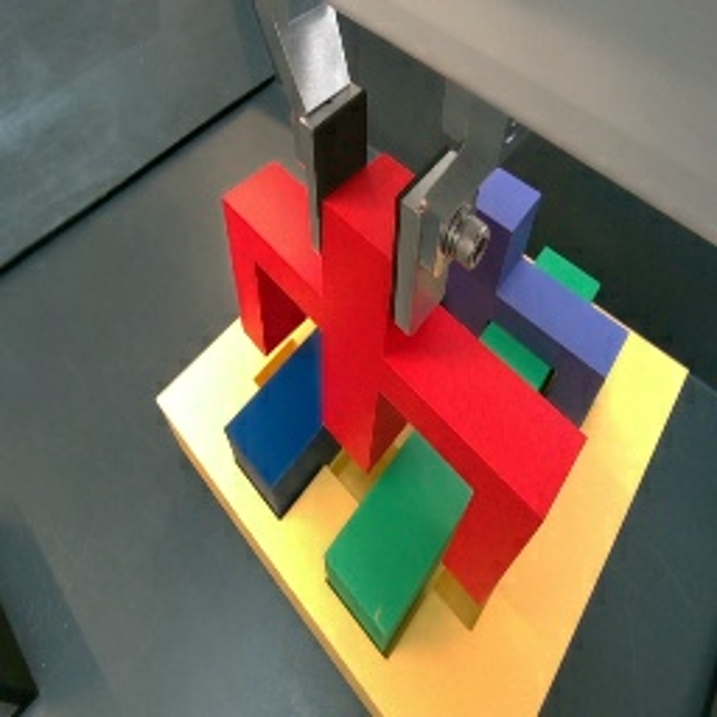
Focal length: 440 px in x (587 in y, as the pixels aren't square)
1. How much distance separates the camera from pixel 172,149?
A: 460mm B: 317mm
A
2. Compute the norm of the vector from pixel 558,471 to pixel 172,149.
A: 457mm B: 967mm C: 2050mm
A
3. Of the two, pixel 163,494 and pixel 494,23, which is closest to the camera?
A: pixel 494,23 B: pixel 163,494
A
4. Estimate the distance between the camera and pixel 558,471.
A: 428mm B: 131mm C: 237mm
B
